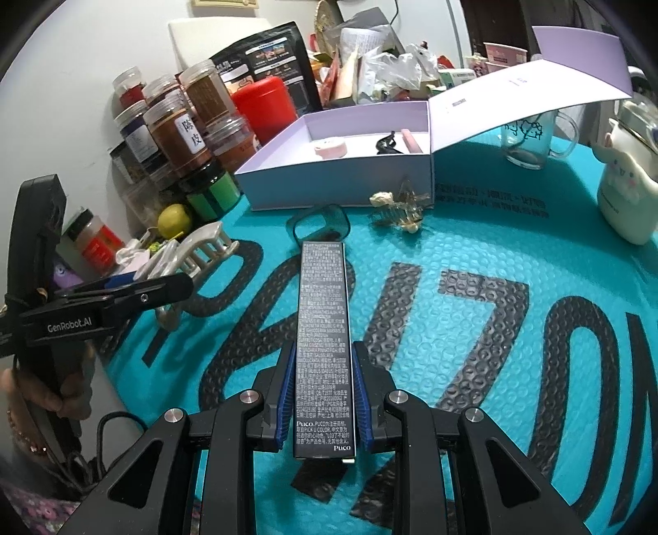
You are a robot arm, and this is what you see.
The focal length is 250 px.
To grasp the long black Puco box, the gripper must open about 25 millimetres.
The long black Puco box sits 115 millimetres from the camera.
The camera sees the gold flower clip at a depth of 190 millimetres.
